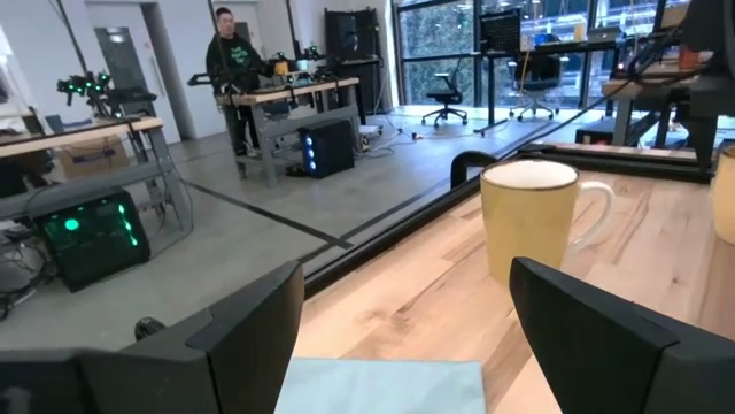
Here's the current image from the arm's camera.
- the white handle at pixel [593, 185] forward distance from tips along the gripper's pointing direction: 26.4 cm
- the white handle at pixel [593, 185] L-R distance from jaws: right: 21.3 cm
